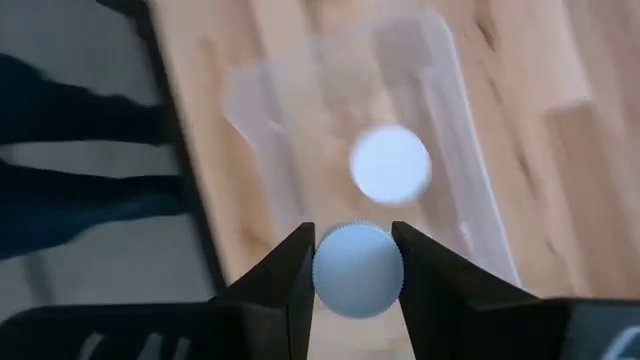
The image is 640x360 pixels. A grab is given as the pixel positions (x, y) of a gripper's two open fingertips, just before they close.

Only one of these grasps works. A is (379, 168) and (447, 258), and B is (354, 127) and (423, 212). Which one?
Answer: B

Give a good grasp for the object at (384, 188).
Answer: [[392, 212], [393, 116]]

